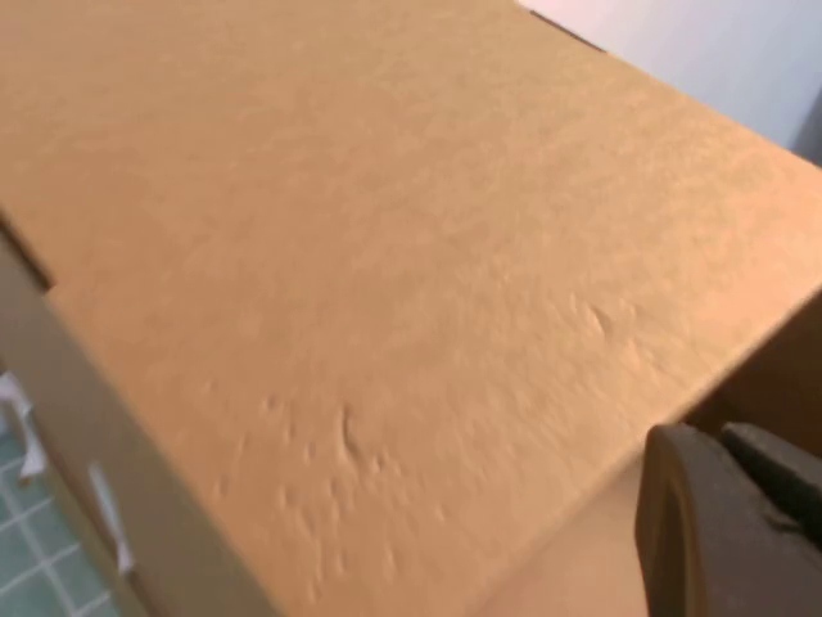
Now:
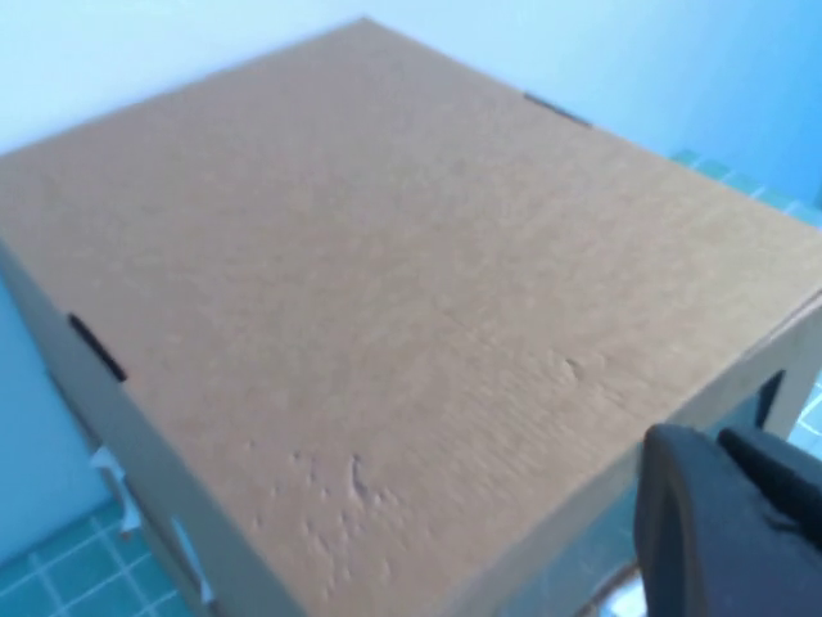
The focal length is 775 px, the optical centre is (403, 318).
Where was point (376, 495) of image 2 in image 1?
[374, 460]
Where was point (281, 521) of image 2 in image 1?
[253, 481]
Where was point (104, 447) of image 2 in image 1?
[7, 376]
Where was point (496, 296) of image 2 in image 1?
[507, 228]
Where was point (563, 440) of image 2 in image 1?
[594, 401]
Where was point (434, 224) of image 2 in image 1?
[433, 139]
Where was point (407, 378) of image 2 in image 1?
[407, 315]
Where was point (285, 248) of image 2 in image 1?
[254, 149]
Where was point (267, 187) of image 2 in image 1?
[231, 75]
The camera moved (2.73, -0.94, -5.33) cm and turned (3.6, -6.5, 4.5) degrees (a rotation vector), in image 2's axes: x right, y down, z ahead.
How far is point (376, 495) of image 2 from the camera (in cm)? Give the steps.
Match in image 1: (374, 460)
Lens distortion: small
Corrected for the turn = (374, 460) rotated by (-3.6, 6.5, -4.5) degrees = (476, 510)
Shift in x = 476 - 376 = 100 px
Pixels from centre = 476 - 403 = 73 px
Depth = (focal length * move right - pixels from centre * move ahead) / shift = (775 * 2.73 - 73 * (-5.33)) / 100 = (2115.75 - (-389.09)) / 100 = 2504.84 / 100 = 25.0 cm
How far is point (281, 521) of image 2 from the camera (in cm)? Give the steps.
Match in image 1: (253, 481)
Lens distortion: small
Corrected for the turn = (253, 481) rotated by (-3.6, 6.5, -4.5) degrees = (356, 538)
Shift in x = 356 - 281 = 75 px
Pixels from centre = 356 - 403 = -47 px
Depth = (focal length * move right - pixels from centre * move ahead) / shift = (775 * 2.73 - (-47) * (-5.33)) / 75 = (2115.75 - 250.51) / 75 = 1865.24 / 75 = 24.9 cm
